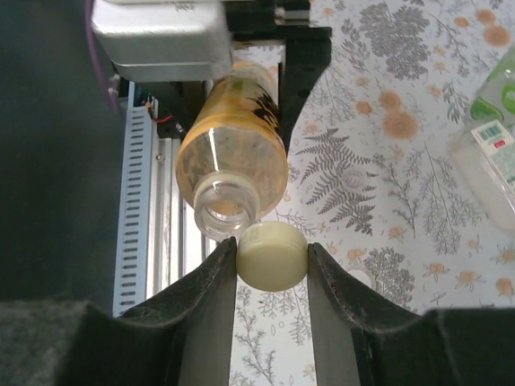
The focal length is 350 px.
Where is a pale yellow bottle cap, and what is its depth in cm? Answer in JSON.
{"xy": [272, 248], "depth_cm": 13.7}
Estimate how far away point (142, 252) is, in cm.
44.7
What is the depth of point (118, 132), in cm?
51.1
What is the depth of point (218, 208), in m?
0.159
